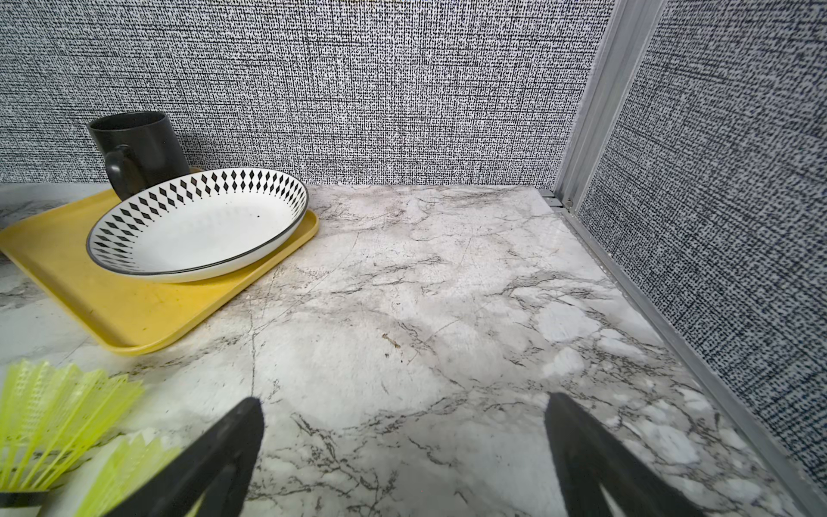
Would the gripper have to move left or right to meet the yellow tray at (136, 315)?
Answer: Left
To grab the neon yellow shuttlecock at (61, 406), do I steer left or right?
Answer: Left
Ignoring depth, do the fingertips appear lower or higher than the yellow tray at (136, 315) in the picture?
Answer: Lower
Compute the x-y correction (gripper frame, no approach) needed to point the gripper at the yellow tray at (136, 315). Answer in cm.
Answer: Left 23.7 centimeters and down 7.3 centimeters
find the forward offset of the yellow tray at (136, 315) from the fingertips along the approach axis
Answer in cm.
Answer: Around 14.0 centimeters
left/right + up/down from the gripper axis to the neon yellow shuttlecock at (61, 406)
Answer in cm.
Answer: Left 18.9 centimeters and down 5.5 centimeters
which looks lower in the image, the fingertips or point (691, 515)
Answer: Point (691, 515)
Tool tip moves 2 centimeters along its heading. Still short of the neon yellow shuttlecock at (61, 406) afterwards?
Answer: Yes
